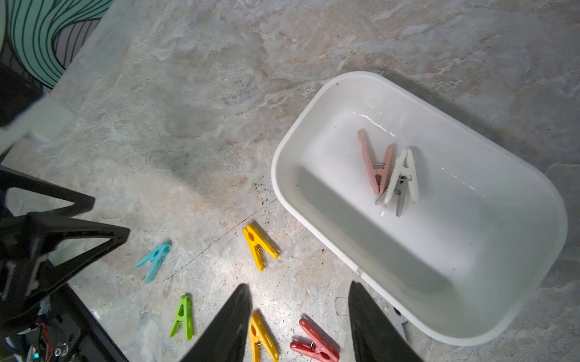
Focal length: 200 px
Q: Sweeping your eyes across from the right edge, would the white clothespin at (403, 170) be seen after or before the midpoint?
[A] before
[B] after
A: A
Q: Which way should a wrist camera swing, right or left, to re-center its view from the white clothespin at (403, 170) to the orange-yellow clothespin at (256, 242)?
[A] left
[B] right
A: A
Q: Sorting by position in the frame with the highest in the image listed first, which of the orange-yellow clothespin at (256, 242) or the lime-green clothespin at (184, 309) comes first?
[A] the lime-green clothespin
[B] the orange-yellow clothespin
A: B
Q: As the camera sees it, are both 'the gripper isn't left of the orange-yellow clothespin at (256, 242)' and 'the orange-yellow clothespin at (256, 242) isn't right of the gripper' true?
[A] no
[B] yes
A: B
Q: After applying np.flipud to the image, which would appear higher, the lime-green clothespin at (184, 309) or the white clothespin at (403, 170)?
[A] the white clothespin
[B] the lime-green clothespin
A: B
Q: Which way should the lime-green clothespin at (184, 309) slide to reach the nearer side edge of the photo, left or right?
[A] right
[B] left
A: B
